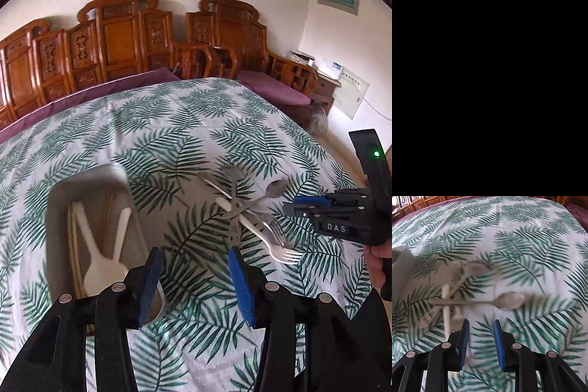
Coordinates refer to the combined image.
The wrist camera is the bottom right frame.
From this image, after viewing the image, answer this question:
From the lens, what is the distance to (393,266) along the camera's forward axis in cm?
17.3

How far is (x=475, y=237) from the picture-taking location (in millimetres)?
256

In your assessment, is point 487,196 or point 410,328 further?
point 487,196

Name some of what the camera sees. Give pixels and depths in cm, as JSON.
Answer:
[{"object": "white plastic fork", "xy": [446, 308], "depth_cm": 16.9}, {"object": "metal spoon", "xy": [508, 300], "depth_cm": 17.1}]

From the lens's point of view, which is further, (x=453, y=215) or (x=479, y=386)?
(x=453, y=215)

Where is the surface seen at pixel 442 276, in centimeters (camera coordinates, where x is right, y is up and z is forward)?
(-9.1, 3.3, 20.9)

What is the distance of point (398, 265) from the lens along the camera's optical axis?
186mm

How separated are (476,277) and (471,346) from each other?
0.112 m

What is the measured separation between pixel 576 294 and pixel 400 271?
0.344 m

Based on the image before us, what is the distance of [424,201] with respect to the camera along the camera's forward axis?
2.916ft

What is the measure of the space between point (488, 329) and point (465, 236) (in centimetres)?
22.6

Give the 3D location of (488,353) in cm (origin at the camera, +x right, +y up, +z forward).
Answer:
(-0.1, -7.8, 14.0)

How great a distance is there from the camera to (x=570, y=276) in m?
0.181

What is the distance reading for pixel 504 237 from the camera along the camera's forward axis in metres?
0.245

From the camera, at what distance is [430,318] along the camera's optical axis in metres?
0.171

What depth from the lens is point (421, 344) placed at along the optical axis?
0.150 metres

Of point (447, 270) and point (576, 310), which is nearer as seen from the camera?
point (576, 310)

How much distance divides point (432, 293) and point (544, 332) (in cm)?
19.4
